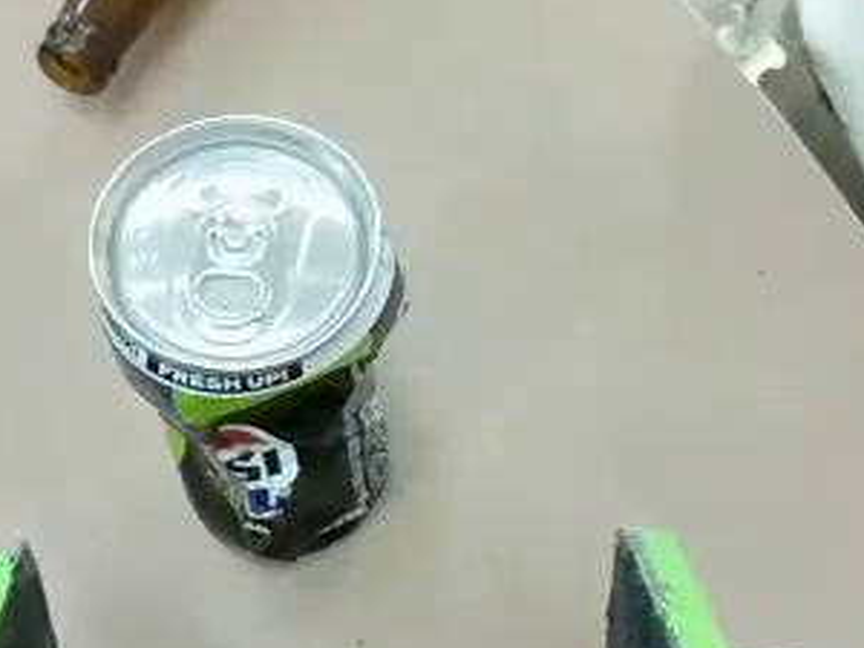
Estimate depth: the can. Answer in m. About 0.184 meters.
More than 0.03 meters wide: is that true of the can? Yes.
